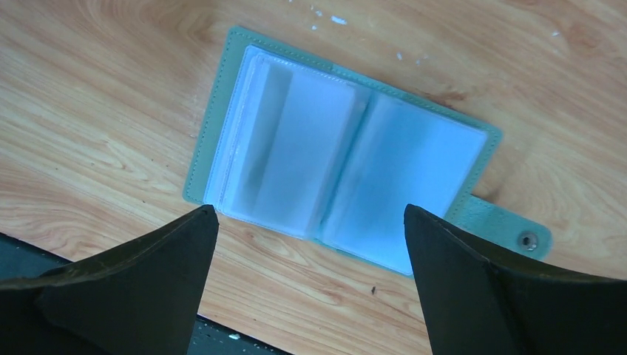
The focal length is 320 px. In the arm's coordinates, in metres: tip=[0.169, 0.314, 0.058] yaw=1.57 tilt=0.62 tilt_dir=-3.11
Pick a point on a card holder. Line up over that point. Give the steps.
Card holder: pixel (327, 148)
Going straight down, the gripper lands at: (302, 191)
Error right in the image ≈ 0.015 m
Error up in the image ≈ 0.025 m
Image right, in the arm's axes = (cos(yaw), sin(yaw)) = (cos(1.57), sin(1.57)) = (0.001, 1.000)
Image up, in the arm's axes = (-sin(yaw), cos(yaw)) = (-1.000, 0.001)
Move = error right × image right + error up × image up = 0.015 × (0.001, 1.000) + 0.025 × (-1.000, 0.001) = (-0.025, 0.015) m
Goal = tip + move = (0.169, 0.314) + (-0.025, 0.015) = (0.144, 0.329) m
Length of the move = √((-0.025)² + 0.015²) = 0.029 m
Lined up to begin with (within 0.02 m)? 0.029 ≥ 0.02, so no
